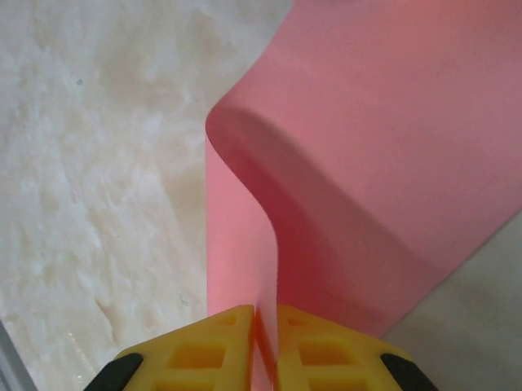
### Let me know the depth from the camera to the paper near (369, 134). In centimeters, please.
about 9.9 cm

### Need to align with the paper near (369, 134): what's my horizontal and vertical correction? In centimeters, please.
right by 3.3 cm / up by 4.7 cm

